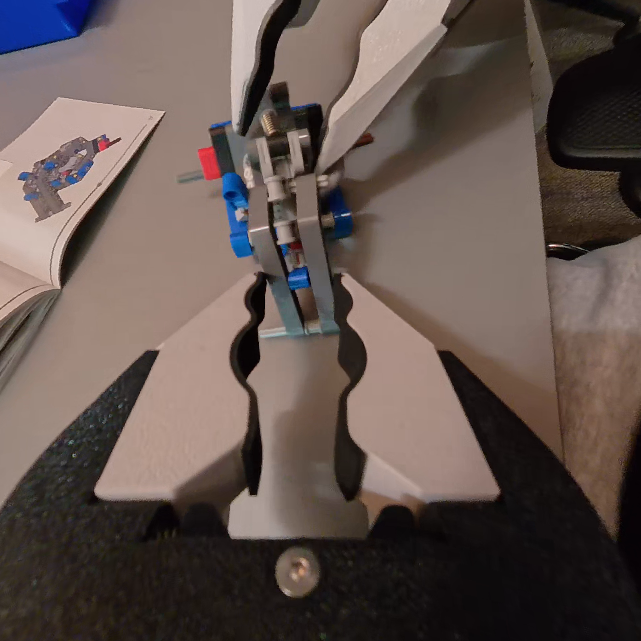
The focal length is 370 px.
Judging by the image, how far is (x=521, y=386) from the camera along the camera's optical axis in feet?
0.481

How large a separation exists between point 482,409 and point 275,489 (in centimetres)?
10.2

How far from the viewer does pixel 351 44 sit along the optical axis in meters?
0.222

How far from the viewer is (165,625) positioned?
0.044 m

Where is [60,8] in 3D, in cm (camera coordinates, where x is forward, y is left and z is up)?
(27.0, 19.9, 23.8)

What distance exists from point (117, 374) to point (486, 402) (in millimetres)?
174

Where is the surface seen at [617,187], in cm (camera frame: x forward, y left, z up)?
(91.6, -70.2, 31.6)

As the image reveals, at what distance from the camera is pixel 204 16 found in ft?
0.860

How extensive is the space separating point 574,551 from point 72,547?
76 mm

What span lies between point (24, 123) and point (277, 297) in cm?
27.9

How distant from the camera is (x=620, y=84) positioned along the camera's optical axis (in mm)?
213

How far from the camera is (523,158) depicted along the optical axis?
0.576 feet

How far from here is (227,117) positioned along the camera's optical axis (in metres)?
0.226

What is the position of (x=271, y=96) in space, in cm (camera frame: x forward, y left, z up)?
(15.7, 2.1, 9.6)

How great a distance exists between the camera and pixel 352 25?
227mm

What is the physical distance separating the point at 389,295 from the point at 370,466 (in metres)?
0.109

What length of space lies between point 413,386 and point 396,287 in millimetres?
89

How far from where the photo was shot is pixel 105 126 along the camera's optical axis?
0.244m
